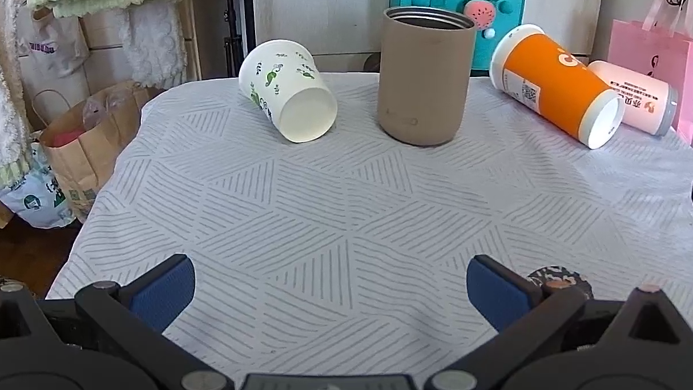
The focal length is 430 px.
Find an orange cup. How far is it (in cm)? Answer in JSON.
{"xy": [555, 85], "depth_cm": 36.2}
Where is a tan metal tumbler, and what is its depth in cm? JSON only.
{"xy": [422, 75], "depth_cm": 31.9}
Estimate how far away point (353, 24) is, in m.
1.04
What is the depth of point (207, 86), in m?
0.45
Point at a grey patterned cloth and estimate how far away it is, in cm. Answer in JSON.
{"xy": [321, 206], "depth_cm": 28.7}
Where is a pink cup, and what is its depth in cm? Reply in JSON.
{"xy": [635, 96], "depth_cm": 36.8}
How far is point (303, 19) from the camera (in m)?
1.02
